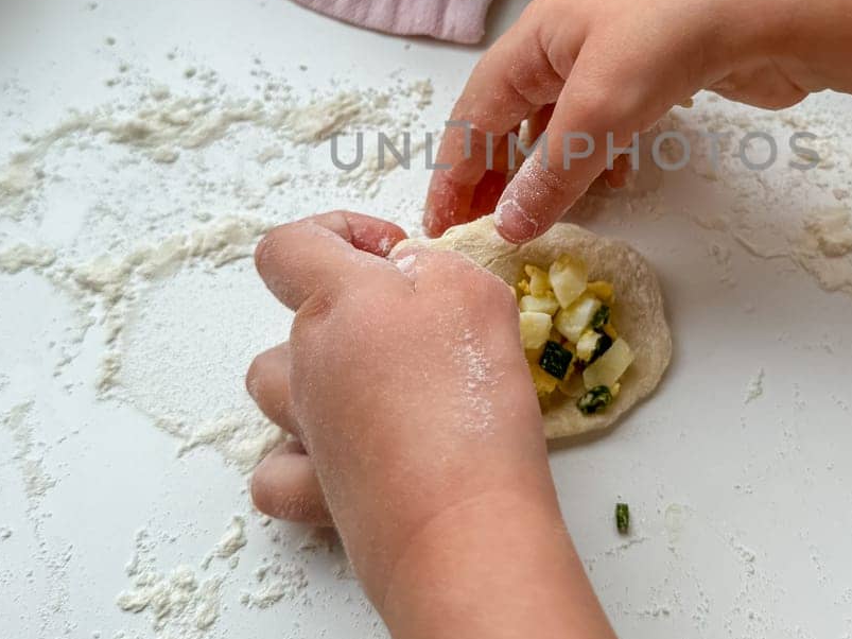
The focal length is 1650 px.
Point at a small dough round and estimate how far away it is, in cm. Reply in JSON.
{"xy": [626, 306], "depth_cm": 43.4}
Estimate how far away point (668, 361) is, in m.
0.428
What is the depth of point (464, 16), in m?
0.470
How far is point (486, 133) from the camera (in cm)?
42.8
